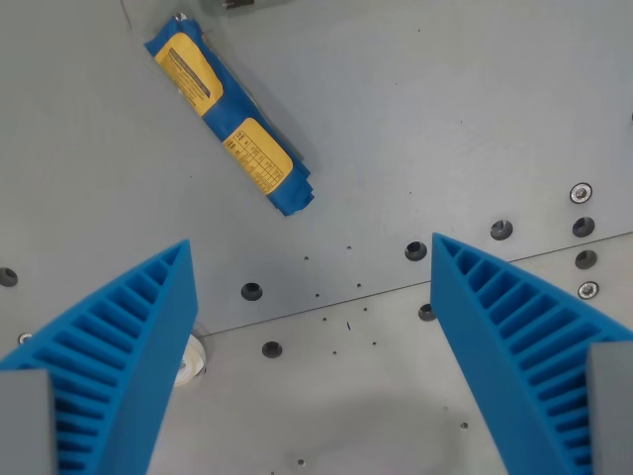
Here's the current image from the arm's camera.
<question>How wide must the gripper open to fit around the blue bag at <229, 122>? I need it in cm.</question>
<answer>My estimate is 3.6 centimetres.</answer>
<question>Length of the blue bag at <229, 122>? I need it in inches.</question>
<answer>I'd put the blue bag at <229, 122> at 6.0 inches.</answer>
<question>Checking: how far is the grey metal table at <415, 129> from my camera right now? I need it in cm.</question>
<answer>Somewhere near 44.6 centimetres.</answer>
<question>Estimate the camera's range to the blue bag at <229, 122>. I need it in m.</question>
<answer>Its depth is about 0.406 metres.</answer>
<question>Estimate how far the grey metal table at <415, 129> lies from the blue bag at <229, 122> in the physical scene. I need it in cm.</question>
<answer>Best guess: 13.9 centimetres.</answer>
